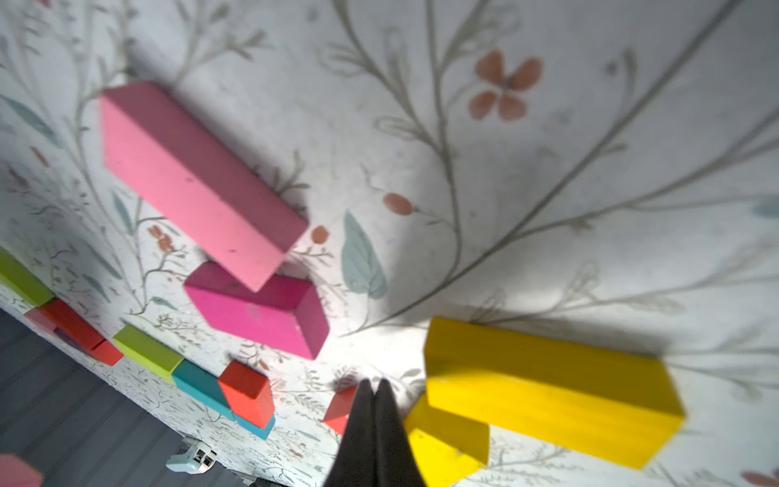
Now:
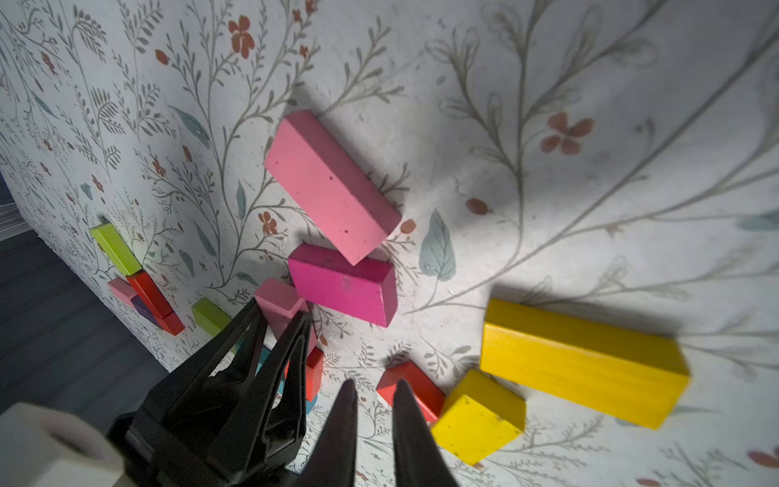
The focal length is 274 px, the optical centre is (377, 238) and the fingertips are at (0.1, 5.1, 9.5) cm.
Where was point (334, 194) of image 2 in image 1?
[203, 202]
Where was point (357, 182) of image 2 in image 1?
[236, 182]
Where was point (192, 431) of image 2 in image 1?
out of view
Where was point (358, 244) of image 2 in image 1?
[252, 266]
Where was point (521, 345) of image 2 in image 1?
[471, 379]
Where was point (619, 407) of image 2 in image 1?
[597, 447]
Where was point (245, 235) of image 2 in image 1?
[143, 254]
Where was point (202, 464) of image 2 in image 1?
out of view
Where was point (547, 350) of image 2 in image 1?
[504, 385]
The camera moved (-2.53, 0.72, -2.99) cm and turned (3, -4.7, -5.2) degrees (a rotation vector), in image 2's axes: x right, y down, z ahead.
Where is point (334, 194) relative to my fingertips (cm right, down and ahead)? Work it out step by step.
Same point in image 1: (203, 202)
Lens distortion: small
With the camera's turn undone = (203, 202) rotated by (-3, 4.7, 5.2) degrees = (237, 204)
Shift in x = 237 - 334 = -97 px
Pixels from centre = 237 - 377 = -140 px
Depth = (focal length * move right - pixels from centre * move ahead) / shift = (274 * (-2.53) - (-140) * (-2.99)) / (-97) = (-693.22 - 418.6) / (-97) = -1111.82 / (-97) = 11.5 cm
Right of the camera = (x - centre x) * depth / focal length = (334 - 377) * 11.5 / 274 = -1.8 cm
Down from the camera = (y - centre y) * depth / focal length = (194 - 238) * 11.5 / 274 = -1.8 cm
Offset = (right, down, depth) - fingertips = (-1.8, -1.8, 11.5) - (0.1, 5.1, 9.5) = (-1.9, -6.9, 2.0) cm
If I closed now, would that point be between the fingertips? no
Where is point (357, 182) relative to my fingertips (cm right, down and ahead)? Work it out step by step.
Same point in image 1: (236, 182)
Lens distortion: small
With the camera's turn undone = (236, 182) rotated by (-3, 4.7, 5.2) degrees = (269, 188)
Shift in x = 269 - 357 = -88 px
Pixels from centre = 269 - 377 = -108 px
Depth = (focal length * move right - pixels from centre * move ahead) / shift = (274 * (-2.53) - (-108) * (-2.99)) / (-88) = (-693.22 - 322.92) / (-88) = -1016.14 / (-88) = 11.5 cm
Right of the camera ~ -0.8 cm
Down from the camera ~ -2.2 cm
Offset = (right, down, depth) - fingertips = (-0.8, -2.2, 11.5) - (0.1, 5.1, 9.5) = (-0.9, -7.3, 2.0) cm
If I closed now, would that point be between the fingertips? no
